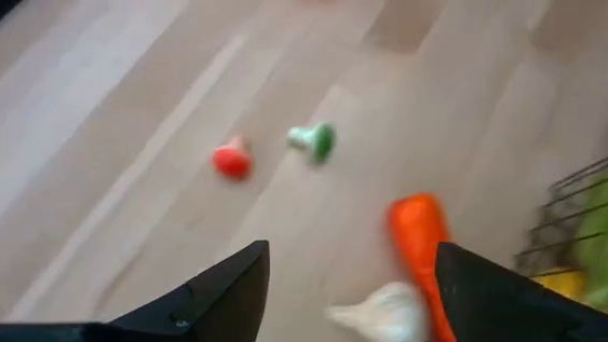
Horizontally in the image, is the red mushroom near <230, 160> on the left or the right of the white garlic near <389, 317>?
left
So if the white garlic near <389, 317> were to go to where the carrot near <418, 248> is, what's that move in the camera's left/right, up/down and forward/back? (in centimetres) A rough figure will do.
2 cm right, 4 cm up and 2 cm forward
Picture-wise, is the red mushroom near <230, 160> up or down from the carrot near <418, 248>?
up
